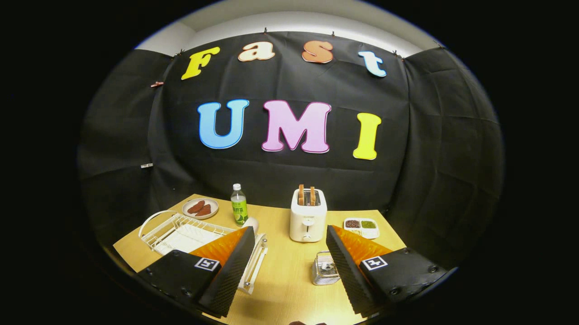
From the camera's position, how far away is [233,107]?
0.677m

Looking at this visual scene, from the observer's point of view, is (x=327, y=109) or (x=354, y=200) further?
(x=354, y=200)

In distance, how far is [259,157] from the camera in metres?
0.748

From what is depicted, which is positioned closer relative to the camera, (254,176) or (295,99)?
(295,99)

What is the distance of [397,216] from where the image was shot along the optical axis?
785 mm

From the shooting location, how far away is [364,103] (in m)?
0.689

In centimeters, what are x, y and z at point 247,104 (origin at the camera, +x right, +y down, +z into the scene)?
(-23.9, -38.6, 67.6)

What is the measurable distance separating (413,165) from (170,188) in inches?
65.53

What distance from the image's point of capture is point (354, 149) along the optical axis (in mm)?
754

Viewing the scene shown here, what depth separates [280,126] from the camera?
0.706m

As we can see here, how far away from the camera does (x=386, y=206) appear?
0.862 metres

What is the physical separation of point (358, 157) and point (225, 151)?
73.2 centimetres

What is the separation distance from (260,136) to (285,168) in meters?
0.228

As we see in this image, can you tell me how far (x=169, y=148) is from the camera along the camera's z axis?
2.392ft

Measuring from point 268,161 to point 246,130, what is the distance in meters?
0.220

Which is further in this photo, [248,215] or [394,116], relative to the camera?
[394,116]

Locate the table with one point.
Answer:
(280, 285)

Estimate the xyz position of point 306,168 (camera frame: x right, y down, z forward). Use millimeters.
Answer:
(69, -3, 769)
